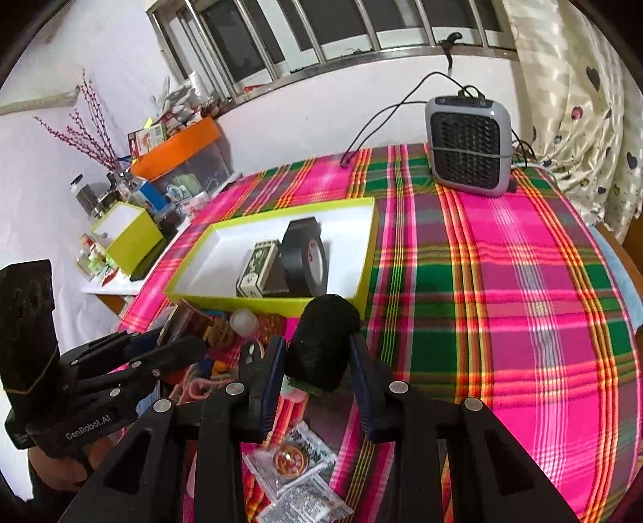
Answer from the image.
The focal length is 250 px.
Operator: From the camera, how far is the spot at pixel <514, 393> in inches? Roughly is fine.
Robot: 5
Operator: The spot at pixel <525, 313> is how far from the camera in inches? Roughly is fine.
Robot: 6
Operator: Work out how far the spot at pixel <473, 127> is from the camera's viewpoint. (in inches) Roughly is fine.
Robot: 8
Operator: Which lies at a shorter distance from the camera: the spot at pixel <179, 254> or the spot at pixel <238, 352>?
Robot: spot at pixel <238, 352>
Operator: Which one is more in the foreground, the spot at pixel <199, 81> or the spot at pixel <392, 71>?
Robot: spot at pixel <392, 71>
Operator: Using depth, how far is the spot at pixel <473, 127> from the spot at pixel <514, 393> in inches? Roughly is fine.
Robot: 11
